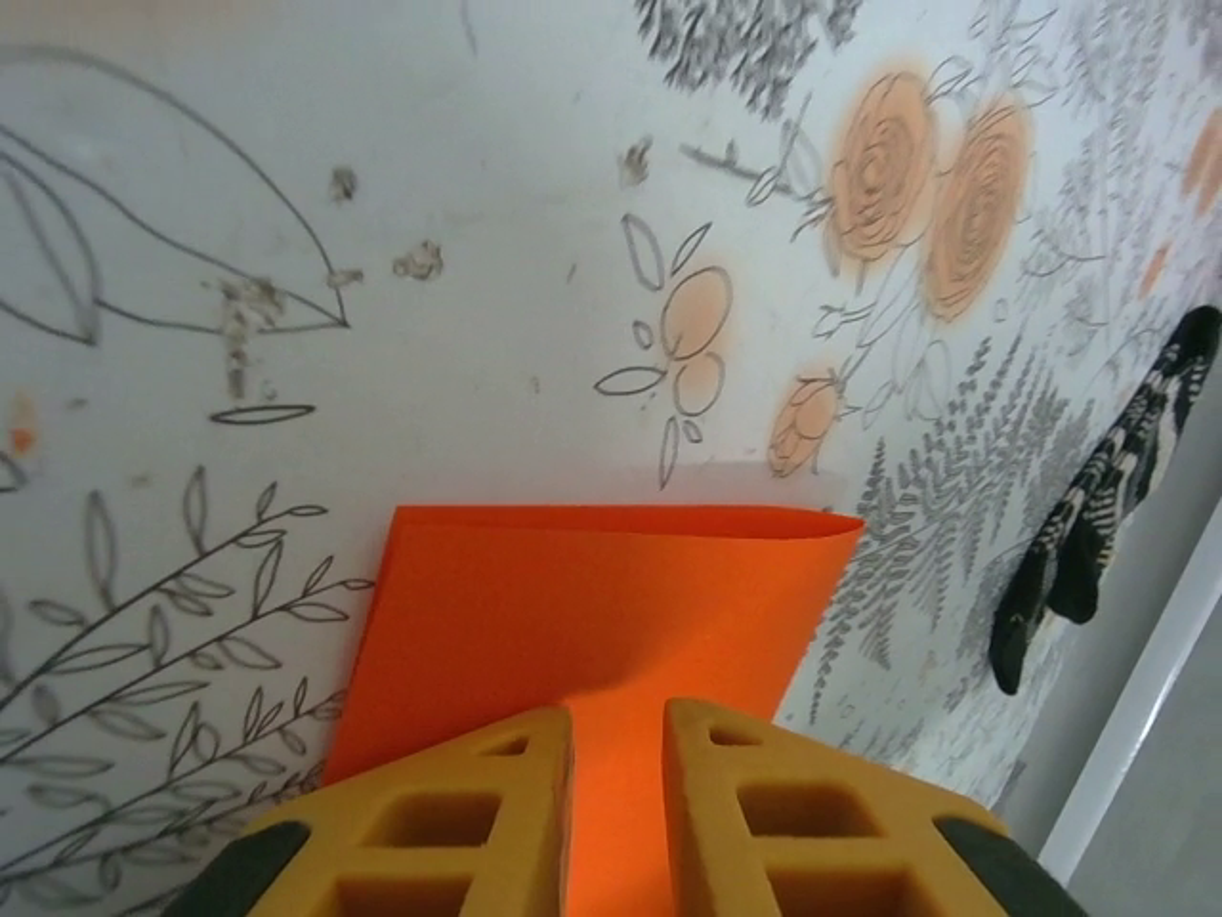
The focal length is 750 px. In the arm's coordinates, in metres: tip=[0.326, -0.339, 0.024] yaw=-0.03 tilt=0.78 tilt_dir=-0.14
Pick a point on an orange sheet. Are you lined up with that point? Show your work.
Orange sheet: pixel (608, 612)
Spot straight below the gripper: (583, 711)
Gap right in the image: about 0.005 m
Gap up in the image: about 0.014 m
Image right, in the arm's axes = (cos(yaw), sin(yaw)) = (cos(-0.03), sin(-0.03)) = (1.000, -0.030)
Image up, in the arm's axes = (-sin(yaw), cos(yaw)) = (0.030, 1.000)
Move = gap right * image right + gap up * image up = 0.005 * (1.000, -0.030) + 0.014 * (0.030, 1.000) = (0.005, 0.014) m
Goal = tip + move = (0.326, -0.339) + (0.005, 0.014) = (0.331, -0.325) m
Distance to move = sqrt(0.005^2 + 0.014^2) = 0.015 m
Lined up (within 0.02 m)? 0.015 < 0.02, so yes
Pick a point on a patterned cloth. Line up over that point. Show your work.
Patterned cloth: pixel (1066, 558)
Spot straight below the gripper: (583, 711)
Gap right in the image: about 0.270 m
Gap up in the image: about -0.122 m (as if seen from straight overhead; perspective puts the point's pixel above the landing spot)
Image right, in the arm's axes = (cos(yaw), sin(yaw)) = (cos(-0.03), sin(-0.03)) = (1.000, -0.030)
Image up, in the arm's axes = (-sin(yaw), cos(yaw)) = (0.030, 1.000)
Move = gap right * image right + gap up * image up = 0.270 * (1.000, -0.030) + (-0.122) * (0.030, 1.000) = (0.266, -0.130) m
Goal = tip + move = (0.326, -0.339) + (0.266, -0.130) = (0.592, -0.469) m
Distance to move = sqrt(0.266^2 + (-0.130)^2) = 0.296 m
Lined up already (within 0.02 m)? 0.296 >= 0.02, so no
